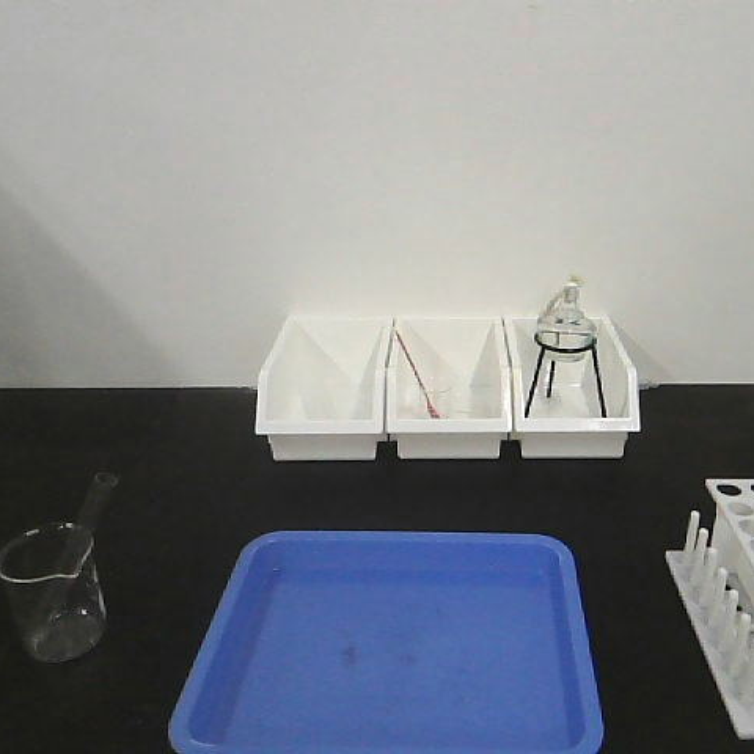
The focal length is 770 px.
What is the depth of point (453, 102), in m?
1.01
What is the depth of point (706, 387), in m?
1.18
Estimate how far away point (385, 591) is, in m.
0.77
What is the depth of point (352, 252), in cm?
108.2
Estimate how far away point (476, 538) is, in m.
0.79
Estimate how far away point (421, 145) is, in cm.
102.8
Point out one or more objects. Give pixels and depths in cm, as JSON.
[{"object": "clear glass beaker", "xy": [66, 597], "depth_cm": 70.9}, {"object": "blue plastic tray", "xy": [305, 625], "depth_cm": 72.9}, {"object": "glass alcohol lamp", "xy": [564, 332], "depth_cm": 104.1}, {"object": "small beaker in bin", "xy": [431, 399], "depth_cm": 106.1}]
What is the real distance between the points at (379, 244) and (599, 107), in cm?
34.6
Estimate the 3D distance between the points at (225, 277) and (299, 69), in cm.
30.0
